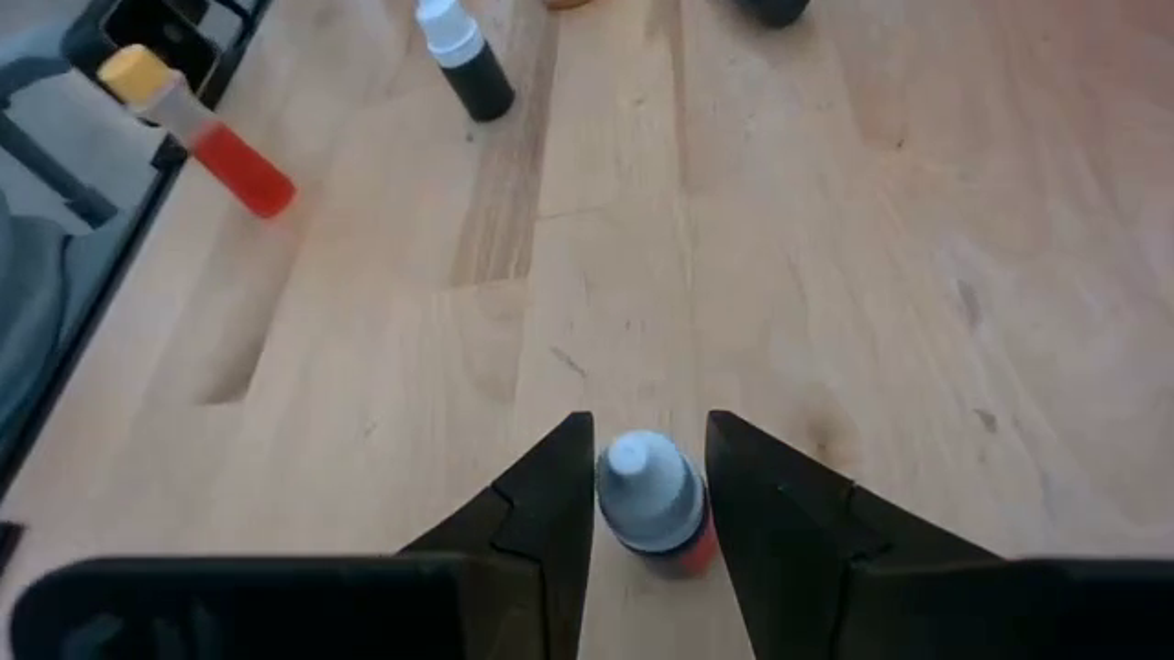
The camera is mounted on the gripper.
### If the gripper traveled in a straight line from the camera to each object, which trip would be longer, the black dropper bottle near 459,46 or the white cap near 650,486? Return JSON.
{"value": "the black dropper bottle"}

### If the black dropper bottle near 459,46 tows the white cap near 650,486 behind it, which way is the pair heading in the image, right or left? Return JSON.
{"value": "left"}

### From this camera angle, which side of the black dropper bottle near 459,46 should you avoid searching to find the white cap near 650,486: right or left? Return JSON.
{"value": "left"}

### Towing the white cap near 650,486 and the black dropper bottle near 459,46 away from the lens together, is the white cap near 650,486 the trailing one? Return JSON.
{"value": "yes"}

